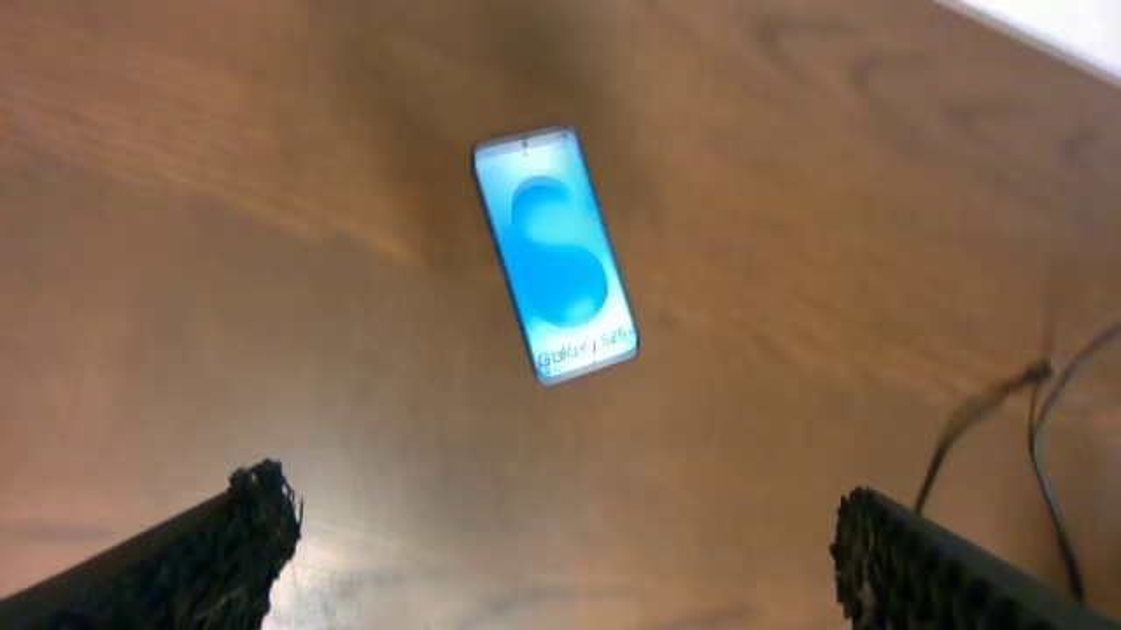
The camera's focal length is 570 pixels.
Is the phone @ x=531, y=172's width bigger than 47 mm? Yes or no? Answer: Yes
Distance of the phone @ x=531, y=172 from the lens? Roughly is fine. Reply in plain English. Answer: Relative to the camera, the phone @ x=531, y=172 sits at a depth of 15 in.
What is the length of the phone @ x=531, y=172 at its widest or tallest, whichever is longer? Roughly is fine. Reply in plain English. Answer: The span of the phone @ x=531, y=172 along its longest direction is 6 in.
